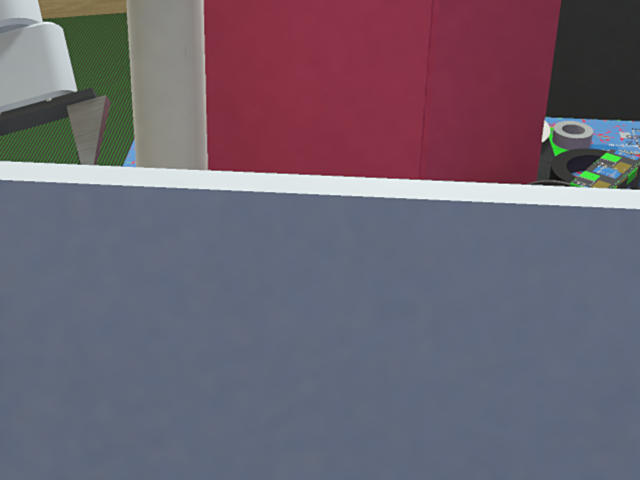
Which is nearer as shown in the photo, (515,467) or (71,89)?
(515,467)

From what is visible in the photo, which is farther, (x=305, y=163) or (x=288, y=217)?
(x=305, y=163)

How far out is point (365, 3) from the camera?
3.653ft

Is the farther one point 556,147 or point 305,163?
point 556,147

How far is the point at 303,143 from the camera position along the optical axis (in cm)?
124.4

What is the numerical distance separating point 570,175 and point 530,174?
111 mm

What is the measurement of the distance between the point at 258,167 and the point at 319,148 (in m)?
0.10

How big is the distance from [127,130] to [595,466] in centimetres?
306.8

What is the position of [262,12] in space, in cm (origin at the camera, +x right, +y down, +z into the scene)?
(-6.0, -23.7, 120.3)

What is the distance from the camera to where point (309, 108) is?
1.22 meters

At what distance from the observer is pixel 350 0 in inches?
44.23

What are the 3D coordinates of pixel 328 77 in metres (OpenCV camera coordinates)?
(0.009, -0.167, 1.182)

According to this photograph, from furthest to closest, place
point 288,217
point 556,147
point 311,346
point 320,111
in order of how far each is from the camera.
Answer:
point 556,147
point 320,111
point 311,346
point 288,217

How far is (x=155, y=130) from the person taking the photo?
3.356ft

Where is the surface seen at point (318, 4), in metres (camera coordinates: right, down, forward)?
(-0.002, -0.235, 1.151)

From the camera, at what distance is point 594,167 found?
115.5 centimetres

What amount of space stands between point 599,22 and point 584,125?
1.119ft

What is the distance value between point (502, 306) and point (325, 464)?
15.2 centimetres

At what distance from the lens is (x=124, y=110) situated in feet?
12.25

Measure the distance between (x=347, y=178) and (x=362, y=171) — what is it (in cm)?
60.0

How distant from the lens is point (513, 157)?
1314 mm

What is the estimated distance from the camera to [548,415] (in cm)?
66.1

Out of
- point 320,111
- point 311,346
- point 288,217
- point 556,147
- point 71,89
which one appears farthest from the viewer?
point 556,147
